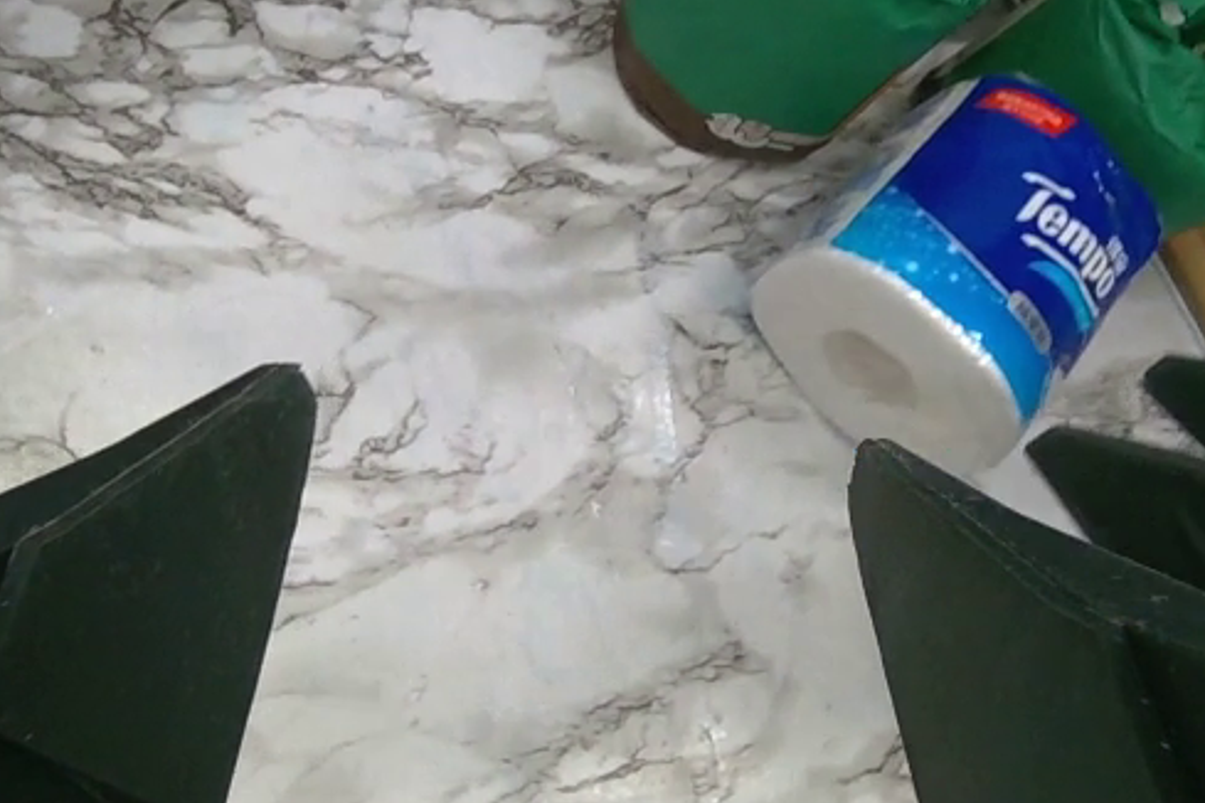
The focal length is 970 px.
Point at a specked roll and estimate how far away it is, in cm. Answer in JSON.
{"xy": [949, 286], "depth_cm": 31.2}
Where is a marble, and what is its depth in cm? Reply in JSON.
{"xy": [188, 102], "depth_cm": 35.4}
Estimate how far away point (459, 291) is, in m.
0.369
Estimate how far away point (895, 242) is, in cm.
31.9
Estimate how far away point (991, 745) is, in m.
0.097
